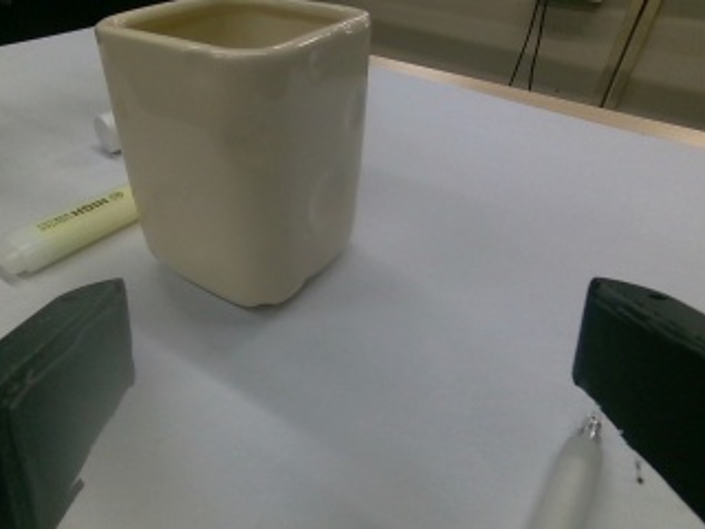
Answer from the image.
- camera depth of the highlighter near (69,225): 220 millimeters
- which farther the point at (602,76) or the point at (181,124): the point at (602,76)
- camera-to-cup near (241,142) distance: 150 millimeters
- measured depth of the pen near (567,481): 156 millimeters
